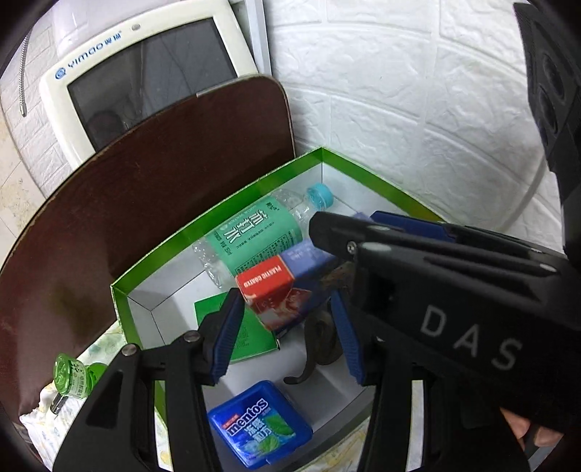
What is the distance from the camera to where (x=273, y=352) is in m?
0.168

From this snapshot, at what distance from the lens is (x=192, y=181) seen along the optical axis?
172 millimetres

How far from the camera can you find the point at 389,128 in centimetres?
15.9

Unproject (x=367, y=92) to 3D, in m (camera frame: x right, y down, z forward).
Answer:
(0.064, -0.122, 0.150)

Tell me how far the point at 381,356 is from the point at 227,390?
14.8cm

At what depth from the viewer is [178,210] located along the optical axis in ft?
0.578

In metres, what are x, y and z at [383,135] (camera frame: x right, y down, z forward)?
(0.080, -0.089, 0.169)

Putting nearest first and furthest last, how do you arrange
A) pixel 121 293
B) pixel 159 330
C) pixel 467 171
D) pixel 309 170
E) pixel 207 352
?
1. pixel 207 352
2. pixel 467 171
3. pixel 121 293
4. pixel 159 330
5. pixel 309 170

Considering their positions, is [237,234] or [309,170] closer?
[237,234]

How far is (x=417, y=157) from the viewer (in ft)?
0.514

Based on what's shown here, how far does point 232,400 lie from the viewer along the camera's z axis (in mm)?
105

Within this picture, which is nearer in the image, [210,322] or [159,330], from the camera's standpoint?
[210,322]

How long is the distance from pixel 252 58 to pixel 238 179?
0.447 ft

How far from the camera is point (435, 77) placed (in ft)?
0.326

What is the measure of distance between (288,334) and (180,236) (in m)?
0.127

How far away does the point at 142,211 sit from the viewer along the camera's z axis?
0.150 meters

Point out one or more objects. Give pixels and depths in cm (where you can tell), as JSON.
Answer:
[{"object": "patterned cloth", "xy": [36, 432]}, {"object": "dark brown board", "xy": [145, 182], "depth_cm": 14.0}, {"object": "white monitor", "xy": [145, 73]}, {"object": "green card", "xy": [243, 330]}, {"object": "green-labelled bottle", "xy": [254, 232], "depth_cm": 18.3}, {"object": "green-rimmed box", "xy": [218, 214], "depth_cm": 19.6}]

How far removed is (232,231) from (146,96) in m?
0.149
